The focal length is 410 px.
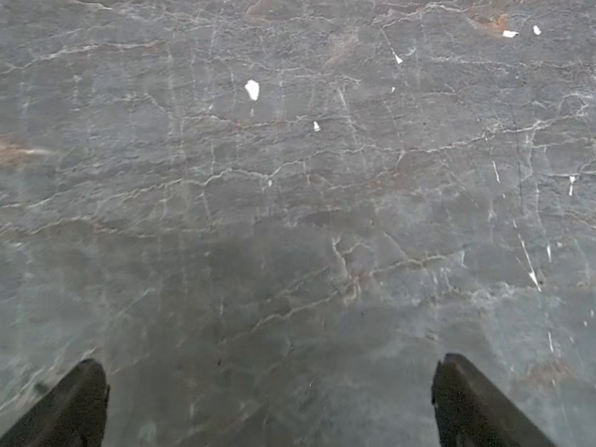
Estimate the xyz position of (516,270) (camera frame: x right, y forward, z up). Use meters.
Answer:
(0.082, 0.166, -0.015)

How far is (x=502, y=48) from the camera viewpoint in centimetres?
19.7

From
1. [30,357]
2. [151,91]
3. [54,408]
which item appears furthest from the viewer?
[151,91]

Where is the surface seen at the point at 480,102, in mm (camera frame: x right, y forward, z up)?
(82, 187, 52)

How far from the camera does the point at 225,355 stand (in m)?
0.152

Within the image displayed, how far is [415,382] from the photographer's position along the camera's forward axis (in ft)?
0.504

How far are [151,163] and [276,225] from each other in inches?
2.33

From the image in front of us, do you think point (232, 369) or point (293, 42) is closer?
point (232, 369)

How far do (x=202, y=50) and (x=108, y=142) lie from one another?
0.199 feet

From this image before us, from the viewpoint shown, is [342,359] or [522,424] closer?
[522,424]

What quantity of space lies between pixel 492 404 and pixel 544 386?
8.6cm

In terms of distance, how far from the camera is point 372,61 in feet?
0.628

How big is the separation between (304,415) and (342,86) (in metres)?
0.125

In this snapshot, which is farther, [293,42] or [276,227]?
[293,42]

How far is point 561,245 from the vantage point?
170 millimetres

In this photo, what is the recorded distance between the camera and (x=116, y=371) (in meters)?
0.149

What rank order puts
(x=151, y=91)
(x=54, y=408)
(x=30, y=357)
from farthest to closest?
1. (x=151, y=91)
2. (x=30, y=357)
3. (x=54, y=408)

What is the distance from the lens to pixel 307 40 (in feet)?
0.633

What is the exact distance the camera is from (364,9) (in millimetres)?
200

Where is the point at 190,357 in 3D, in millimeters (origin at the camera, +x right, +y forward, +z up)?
(-38, 151, -43)

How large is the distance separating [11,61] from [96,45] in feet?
0.134

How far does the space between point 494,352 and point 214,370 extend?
0.321 feet

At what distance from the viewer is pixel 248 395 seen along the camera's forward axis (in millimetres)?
149
